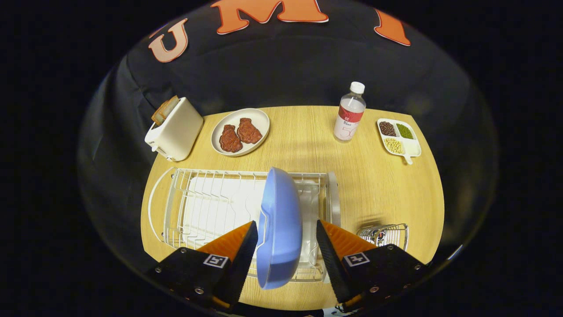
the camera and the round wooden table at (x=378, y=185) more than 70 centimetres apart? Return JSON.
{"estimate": false}
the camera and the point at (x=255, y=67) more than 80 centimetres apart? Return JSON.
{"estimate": false}
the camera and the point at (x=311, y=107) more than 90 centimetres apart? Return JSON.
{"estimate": false}
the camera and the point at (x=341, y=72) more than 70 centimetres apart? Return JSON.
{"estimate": false}
